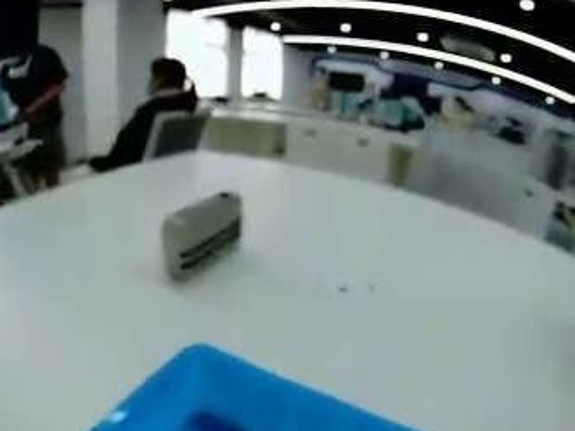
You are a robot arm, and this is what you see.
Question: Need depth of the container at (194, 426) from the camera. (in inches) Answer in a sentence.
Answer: The container at (194, 426) sits 7.5 inches from the camera.

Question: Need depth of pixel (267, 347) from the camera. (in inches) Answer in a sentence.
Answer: Pixel (267, 347) sits 11.1 inches from the camera.

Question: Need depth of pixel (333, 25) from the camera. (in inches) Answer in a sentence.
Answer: Pixel (333, 25) sits 202.7 inches from the camera.

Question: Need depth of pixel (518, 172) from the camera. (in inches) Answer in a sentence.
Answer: Pixel (518, 172) sits 50.2 inches from the camera.

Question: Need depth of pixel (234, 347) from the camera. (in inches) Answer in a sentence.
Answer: Pixel (234, 347) sits 10.9 inches from the camera.

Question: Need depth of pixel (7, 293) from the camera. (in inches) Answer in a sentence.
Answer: Pixel (7, 293) sits 12.1 inches from the camera.

